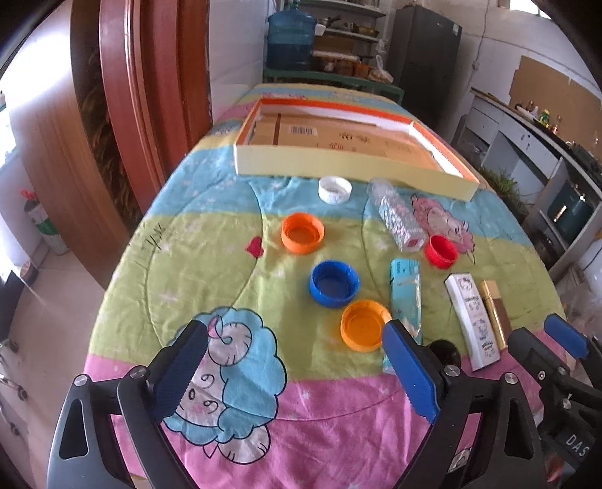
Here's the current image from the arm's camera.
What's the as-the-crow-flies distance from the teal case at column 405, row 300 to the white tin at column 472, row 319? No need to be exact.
6 cm.

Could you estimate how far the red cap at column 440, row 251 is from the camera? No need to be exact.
18 cm.

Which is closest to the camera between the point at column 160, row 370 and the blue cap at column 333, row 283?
The point at column 160, row 370.

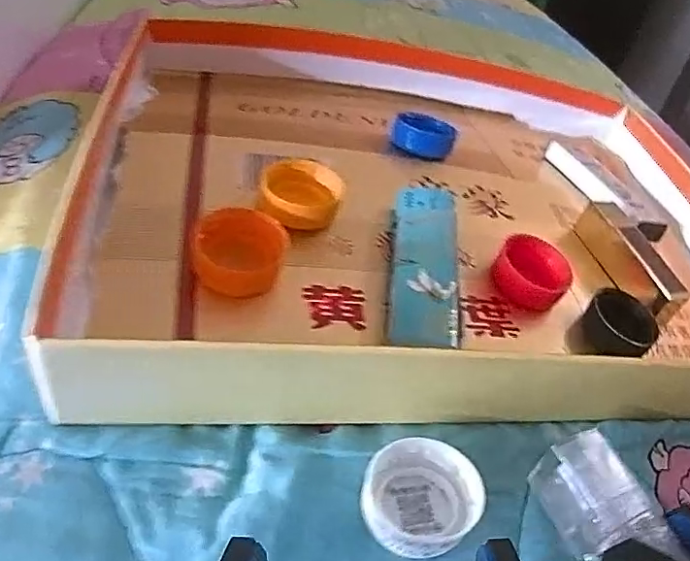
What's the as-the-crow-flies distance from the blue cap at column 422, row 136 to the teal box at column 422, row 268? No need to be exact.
9 cm.

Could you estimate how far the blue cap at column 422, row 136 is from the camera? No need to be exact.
27 cm.

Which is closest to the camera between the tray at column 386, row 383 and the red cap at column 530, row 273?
The tray.

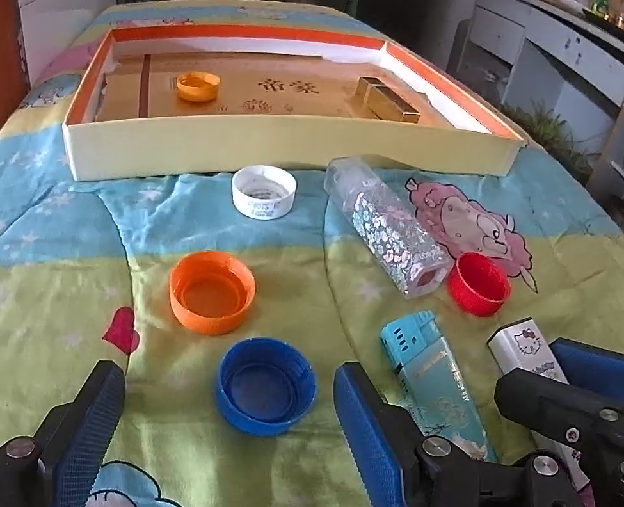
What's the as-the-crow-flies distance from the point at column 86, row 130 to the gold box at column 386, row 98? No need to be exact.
21 cm.

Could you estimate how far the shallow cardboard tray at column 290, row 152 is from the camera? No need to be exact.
21 cm.

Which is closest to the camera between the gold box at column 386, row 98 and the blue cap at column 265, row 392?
The blue cap.

